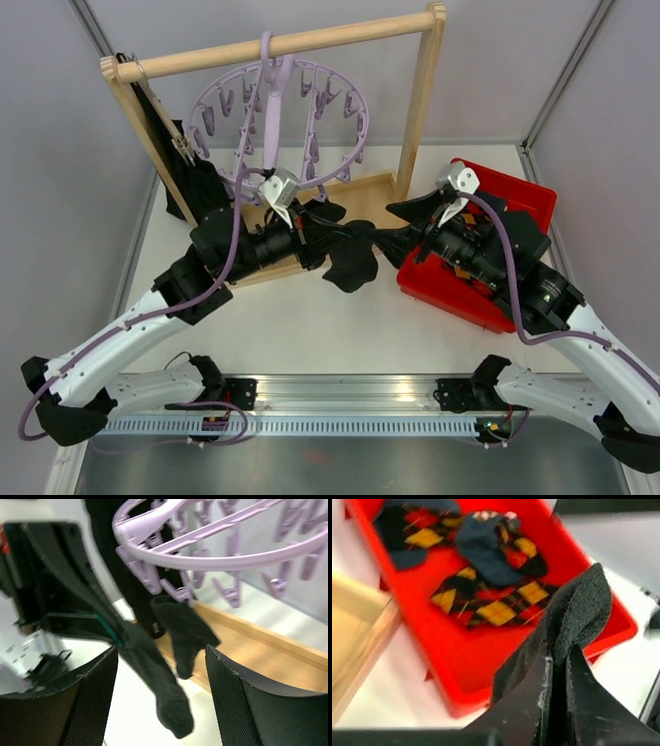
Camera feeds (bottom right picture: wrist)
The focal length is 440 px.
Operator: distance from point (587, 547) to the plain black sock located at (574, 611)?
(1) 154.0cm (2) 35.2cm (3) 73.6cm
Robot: 3
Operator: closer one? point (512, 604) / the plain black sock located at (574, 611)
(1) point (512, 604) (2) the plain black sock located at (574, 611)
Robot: 2
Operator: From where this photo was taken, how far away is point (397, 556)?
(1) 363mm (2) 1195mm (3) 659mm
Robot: 3
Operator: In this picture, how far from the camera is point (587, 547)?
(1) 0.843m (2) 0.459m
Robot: 1
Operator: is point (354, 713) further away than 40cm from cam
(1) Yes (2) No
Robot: 1
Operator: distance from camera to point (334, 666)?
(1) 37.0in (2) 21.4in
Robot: 2
